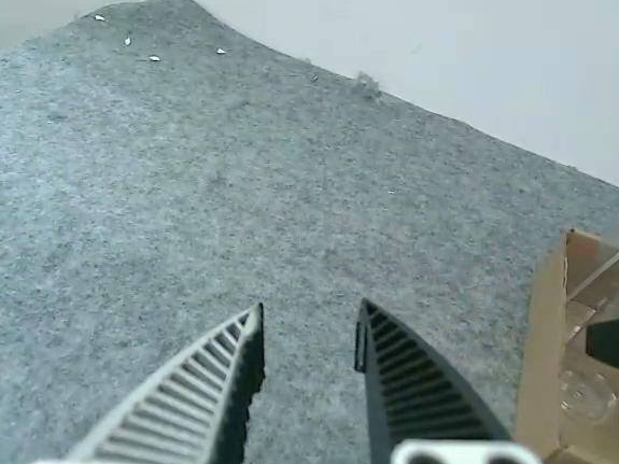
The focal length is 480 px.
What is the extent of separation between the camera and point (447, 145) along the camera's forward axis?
1.303 feet

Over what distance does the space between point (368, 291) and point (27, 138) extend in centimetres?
25.8

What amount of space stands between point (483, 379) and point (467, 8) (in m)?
0.340

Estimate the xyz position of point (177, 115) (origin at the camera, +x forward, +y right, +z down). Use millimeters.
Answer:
(379, -102, -90)

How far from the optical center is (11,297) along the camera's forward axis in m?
0.259

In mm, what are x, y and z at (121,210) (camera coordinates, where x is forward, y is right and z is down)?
(307, -118, -13)

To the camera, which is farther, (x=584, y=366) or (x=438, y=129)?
(x=438, y=129)

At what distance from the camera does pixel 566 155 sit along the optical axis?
0.465 meters

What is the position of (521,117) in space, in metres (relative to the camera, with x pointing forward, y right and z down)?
(0.470, 0.206, -0.111)

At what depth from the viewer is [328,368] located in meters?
0.248

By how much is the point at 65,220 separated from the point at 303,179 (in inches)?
6.09

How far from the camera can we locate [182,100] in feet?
1.291

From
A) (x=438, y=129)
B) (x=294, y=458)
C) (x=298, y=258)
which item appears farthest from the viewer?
(x=438, y=129)

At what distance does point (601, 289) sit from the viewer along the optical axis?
297mm

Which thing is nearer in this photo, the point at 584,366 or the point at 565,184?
the point at 584,366

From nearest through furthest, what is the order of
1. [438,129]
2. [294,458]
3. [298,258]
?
[294,458]
[298,258]
[438,129]

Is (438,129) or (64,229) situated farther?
(438,129)

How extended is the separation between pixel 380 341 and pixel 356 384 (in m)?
0.139

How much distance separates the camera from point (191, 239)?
0.978 feet

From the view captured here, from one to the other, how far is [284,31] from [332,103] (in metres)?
0.166

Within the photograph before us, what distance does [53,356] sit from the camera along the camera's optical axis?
239 millimetres

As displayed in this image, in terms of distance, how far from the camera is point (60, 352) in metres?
0.240

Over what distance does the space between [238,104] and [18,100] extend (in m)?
0.162
